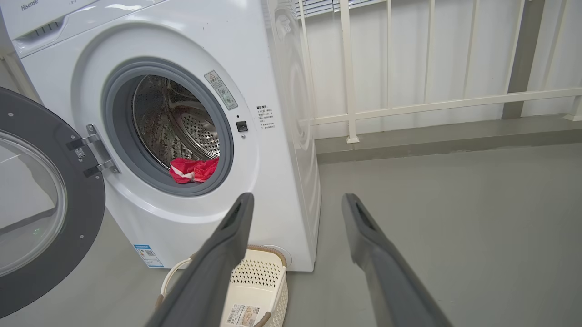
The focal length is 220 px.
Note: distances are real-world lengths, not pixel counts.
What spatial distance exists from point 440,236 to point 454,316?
25.5 centimetres

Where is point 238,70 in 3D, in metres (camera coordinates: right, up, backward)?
(-0.095, 0.177, -0.410)

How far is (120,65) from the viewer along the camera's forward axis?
1.499 feet

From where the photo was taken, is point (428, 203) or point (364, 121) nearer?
point (428, 203)

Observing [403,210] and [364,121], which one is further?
[364,121]

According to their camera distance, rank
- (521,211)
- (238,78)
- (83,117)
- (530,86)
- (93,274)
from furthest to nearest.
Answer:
1. (530,86)
2. (93,274)
3. (521,211)
4. (83,117)
5. (238,78)

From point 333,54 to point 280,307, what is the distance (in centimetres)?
113.5

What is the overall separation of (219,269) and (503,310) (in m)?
0.690

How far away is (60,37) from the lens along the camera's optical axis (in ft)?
1.426

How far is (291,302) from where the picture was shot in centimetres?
57.7

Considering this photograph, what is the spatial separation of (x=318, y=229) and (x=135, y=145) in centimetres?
63.8

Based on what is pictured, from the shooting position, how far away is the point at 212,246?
69 mm

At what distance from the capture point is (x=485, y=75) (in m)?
1.070

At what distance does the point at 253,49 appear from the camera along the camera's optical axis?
15.35 inches

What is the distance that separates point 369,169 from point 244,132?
0.842 meters

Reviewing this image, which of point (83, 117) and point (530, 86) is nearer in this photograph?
point (83, 117)

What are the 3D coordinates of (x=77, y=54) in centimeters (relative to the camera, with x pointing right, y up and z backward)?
(-44.8, 23.7, -44.5)

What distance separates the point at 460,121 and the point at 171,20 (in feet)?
4.910

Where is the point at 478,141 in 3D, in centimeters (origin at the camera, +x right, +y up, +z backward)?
(97.5, 12.6, -111.0)

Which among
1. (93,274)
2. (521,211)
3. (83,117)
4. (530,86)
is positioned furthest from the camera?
(530,86)

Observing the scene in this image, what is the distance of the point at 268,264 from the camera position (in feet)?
1.944

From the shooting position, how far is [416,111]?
3.833 ft

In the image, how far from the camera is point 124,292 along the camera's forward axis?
71.6 cm
